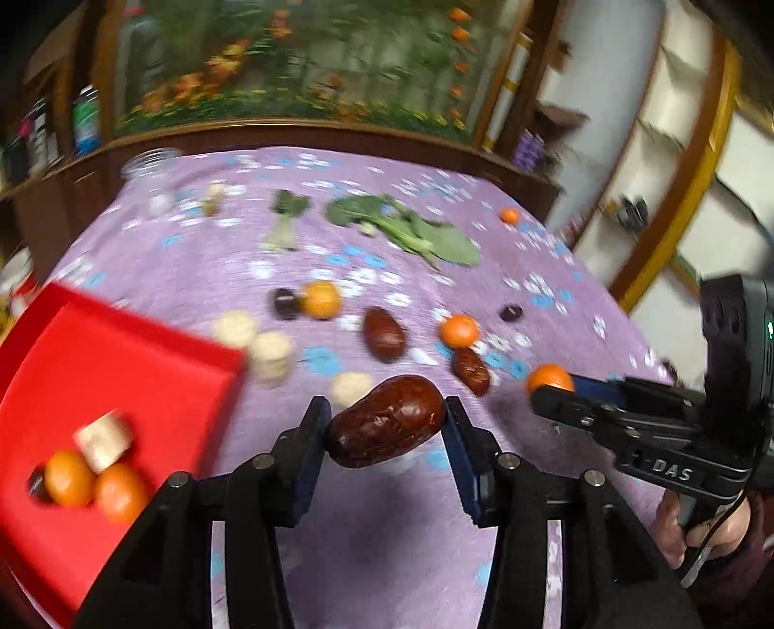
Determine if the tangerine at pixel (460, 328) sits right or left of the red tray at pixel (170, 374) in the picture. Right
Quick one: the tangerine wider than 80 millimetres? Write 1 for yes and 0 for no. 0
Where the red tray at pixel (170, 374) is the reference, is the purple cloth at pixel (385, 549) right or left of it in the photo? Right
